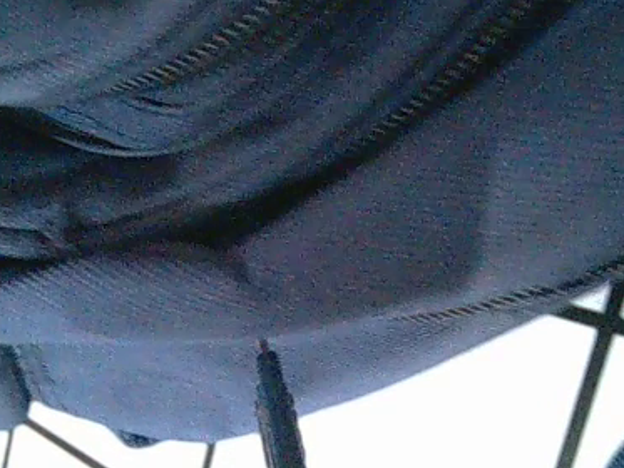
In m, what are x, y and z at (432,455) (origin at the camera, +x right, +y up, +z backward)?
(0.031, -0.057, -0.167)

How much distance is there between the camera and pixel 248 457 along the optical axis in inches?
7.67

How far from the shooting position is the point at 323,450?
0.600ft

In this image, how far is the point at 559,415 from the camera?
152 millimetres

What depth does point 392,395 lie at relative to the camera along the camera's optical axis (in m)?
0.174

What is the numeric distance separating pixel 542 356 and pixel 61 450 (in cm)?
18.0

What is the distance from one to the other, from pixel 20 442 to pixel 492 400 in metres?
0.191

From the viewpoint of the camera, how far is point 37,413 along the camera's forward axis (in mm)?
250

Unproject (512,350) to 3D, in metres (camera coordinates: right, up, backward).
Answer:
(0.048, -0.028, -0.159)

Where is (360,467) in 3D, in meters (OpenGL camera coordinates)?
(0.013, -0.064, -0.176)

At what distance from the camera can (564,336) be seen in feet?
0.504

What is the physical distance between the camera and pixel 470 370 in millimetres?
164

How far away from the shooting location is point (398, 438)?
0.563ft

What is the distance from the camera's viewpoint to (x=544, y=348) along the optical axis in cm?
15.6

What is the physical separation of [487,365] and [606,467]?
34 mm
